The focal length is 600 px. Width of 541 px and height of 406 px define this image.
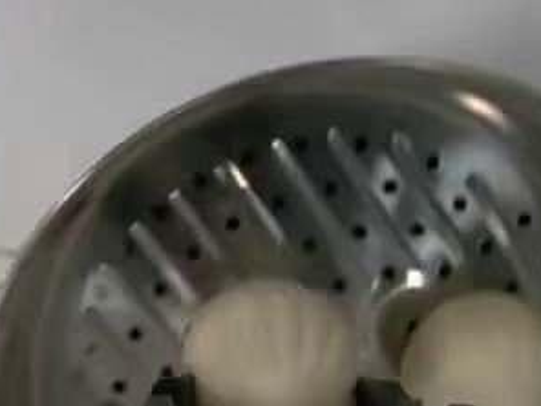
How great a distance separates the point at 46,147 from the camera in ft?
1.270

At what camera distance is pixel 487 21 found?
40.9 centimetres

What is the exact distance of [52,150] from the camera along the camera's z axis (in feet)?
1.272

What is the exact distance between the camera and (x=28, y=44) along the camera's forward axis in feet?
1.241

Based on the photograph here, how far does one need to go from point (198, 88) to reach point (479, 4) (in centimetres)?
19.3

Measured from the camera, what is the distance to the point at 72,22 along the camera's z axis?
1.245 feet

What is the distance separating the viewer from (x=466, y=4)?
1.335 ft

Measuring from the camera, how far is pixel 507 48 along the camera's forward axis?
0.412 metres

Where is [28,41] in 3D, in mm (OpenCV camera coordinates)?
(-153, -101, 378)

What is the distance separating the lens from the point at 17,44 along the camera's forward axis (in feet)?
1.238

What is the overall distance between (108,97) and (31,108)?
50mm

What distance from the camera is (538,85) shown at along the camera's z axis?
0.419 m

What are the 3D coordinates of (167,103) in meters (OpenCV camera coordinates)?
(-0.068, -0.064, 0.393)

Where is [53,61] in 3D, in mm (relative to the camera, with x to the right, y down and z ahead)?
(-138, -89, 381)

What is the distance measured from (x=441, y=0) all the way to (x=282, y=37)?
0.351ft
